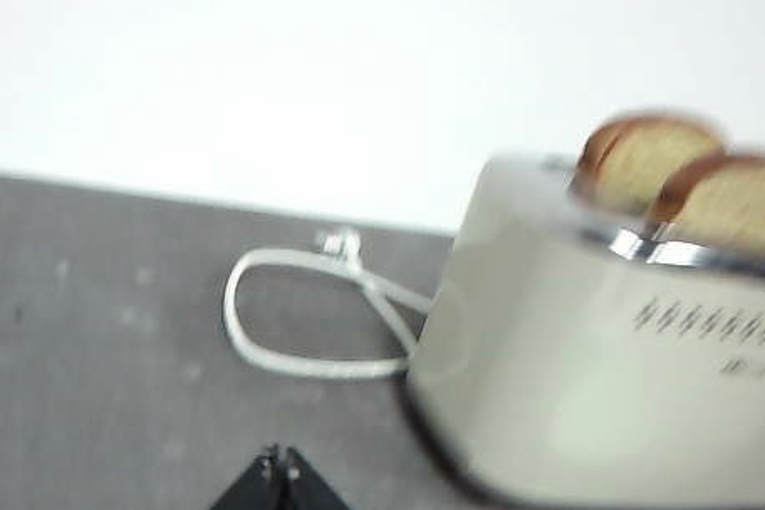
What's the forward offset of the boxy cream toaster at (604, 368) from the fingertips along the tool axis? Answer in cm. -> 25.6 centimetres
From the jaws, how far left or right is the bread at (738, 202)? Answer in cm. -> right 24.2 centimetres
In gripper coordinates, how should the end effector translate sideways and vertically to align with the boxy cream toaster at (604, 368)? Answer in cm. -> right 17.3 centimetres, down 9.4 centimetres
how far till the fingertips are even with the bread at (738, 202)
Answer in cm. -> 28.5 centimetres
